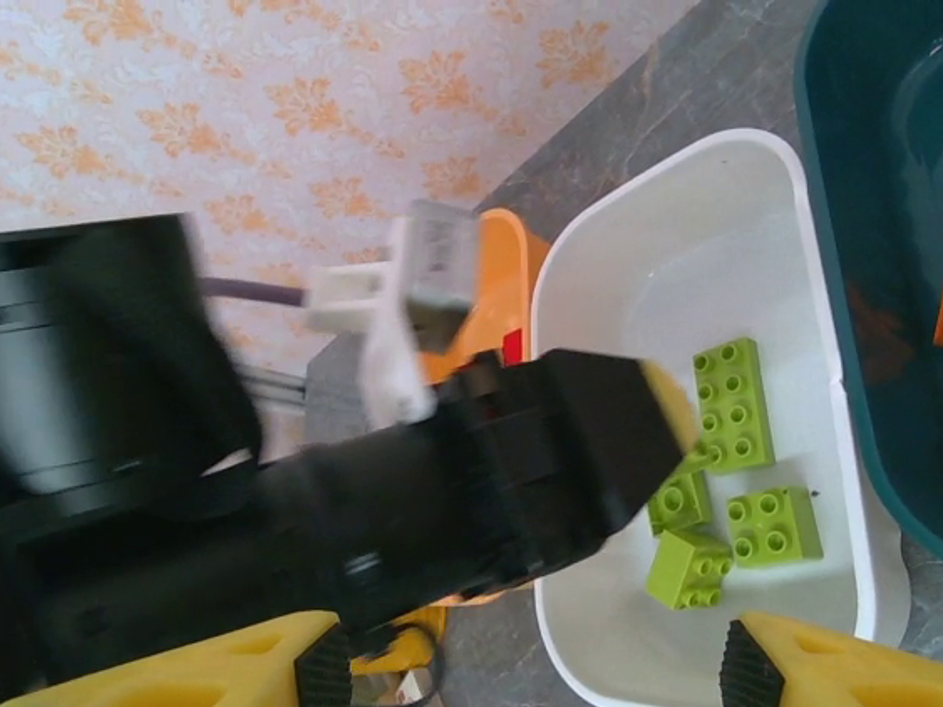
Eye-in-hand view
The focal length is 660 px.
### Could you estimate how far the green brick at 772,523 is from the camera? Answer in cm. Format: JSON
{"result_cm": 28.2}

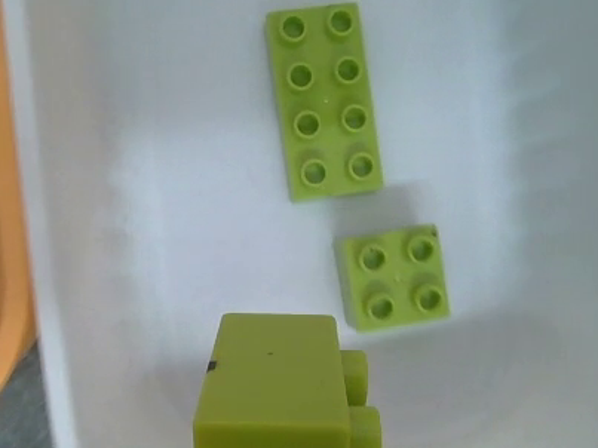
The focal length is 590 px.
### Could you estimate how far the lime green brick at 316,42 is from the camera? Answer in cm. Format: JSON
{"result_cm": 19.4}

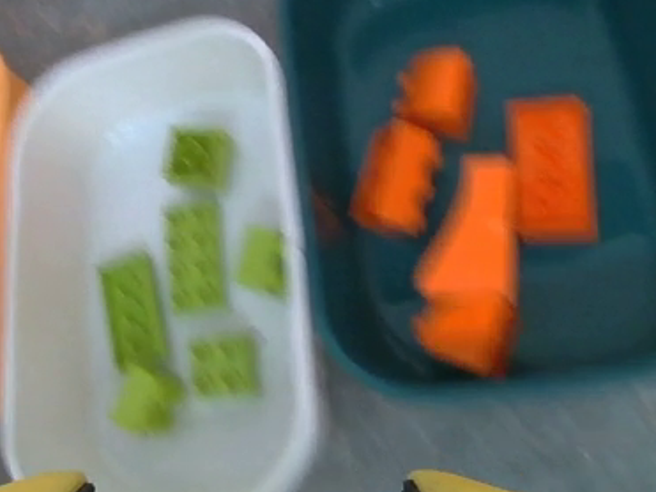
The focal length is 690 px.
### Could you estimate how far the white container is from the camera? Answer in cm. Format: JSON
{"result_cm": 42.9}

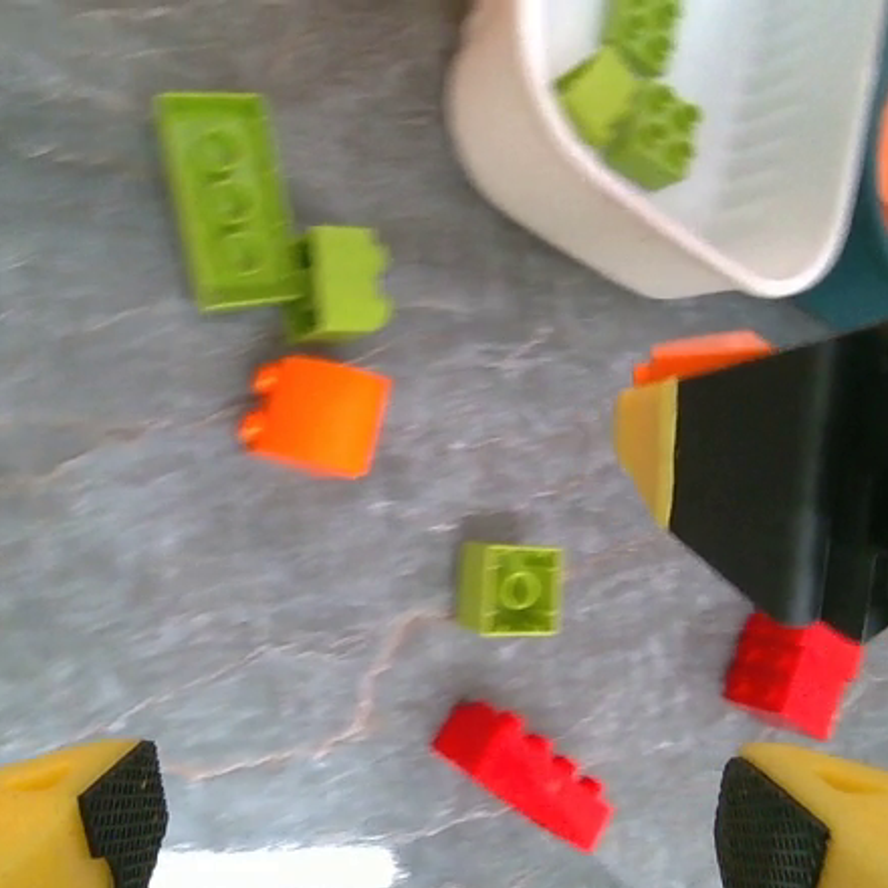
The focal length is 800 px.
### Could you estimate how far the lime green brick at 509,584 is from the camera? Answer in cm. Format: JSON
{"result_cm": 28.9}

